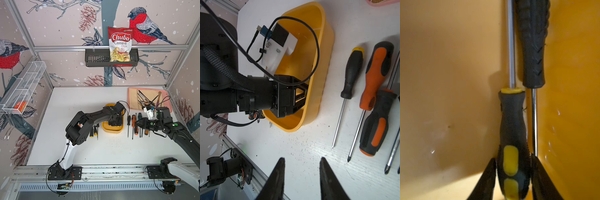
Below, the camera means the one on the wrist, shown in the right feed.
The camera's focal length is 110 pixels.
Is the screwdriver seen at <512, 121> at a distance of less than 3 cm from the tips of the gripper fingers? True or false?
False.
